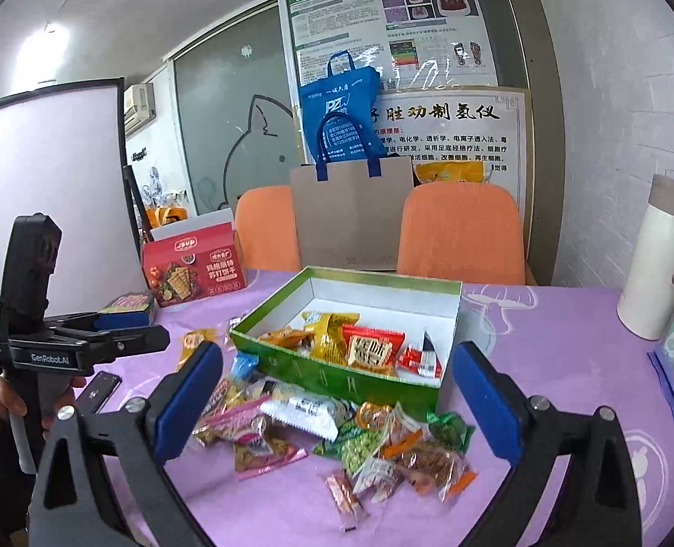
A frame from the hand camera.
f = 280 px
Let me know the depth of the surface at (312, 41). (in inches) Tell me briefly.
Answer:
Around 34.3in.
The surface at (292, 163): how much farther than the surface at (571, 303)? (in inches) Tell me briefly.
Answer:
Around 33.4in, I think.
Compute the depth of the white packet at (307, 410) in camera coordinates. (in inches) Tell me briefly.
Answer:
It's about 9.6in away.
what is distance of the surface at (258, 257) to the camera
(in inches) Tell me briefly.
Answer:
Maybe 44.3in.
Looking at this photo, what's the depth of the surface at (150, 390)? (in inches) Tell me briefly.
Answer:
Around 13.4in.
Is the distance from the camera to the surface at (323, 36) greater than the distance to the surface at (236, 274)? (Y/N)
Answer:
Y.
How far are the surface at (258, 257) and the white packet at (307, 410) from each other? (in inches) Tell me briefly.
Answer:
My estimate is 37.4in.
